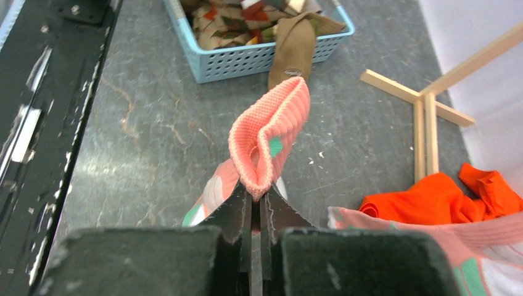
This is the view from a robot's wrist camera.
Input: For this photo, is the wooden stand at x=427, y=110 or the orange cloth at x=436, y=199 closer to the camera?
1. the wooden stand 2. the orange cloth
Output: 2
